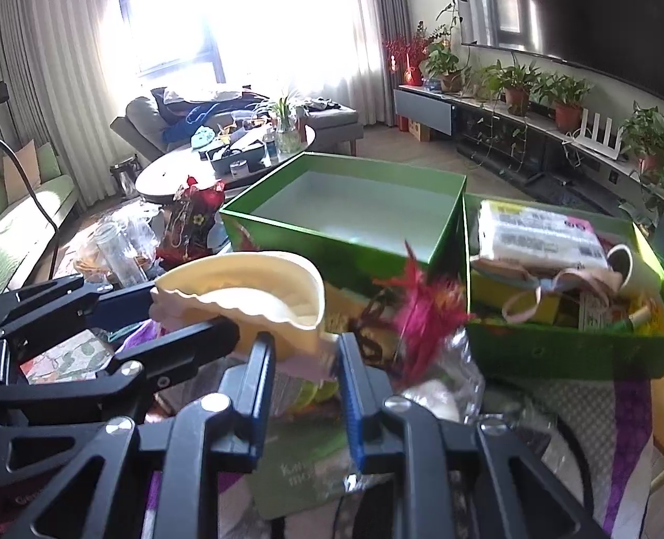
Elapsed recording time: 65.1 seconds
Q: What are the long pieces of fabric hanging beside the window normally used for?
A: Curtains are normally used to block light and give privacy.
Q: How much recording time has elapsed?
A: 65.1 seconds
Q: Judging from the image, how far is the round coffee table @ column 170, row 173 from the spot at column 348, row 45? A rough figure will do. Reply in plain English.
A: A string stretched from the round coffee table @ column 170, row 173 to the spot at column 348, row 45 would measure 1852 mm.
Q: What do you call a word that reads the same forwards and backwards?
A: A word that reads the same in both directions is called a palindrome.
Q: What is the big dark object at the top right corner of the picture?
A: A wall-mounted television
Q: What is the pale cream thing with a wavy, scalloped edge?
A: It looks like a curved, hollow cream-coloured piece, a bit like a shell-shaped bowl.
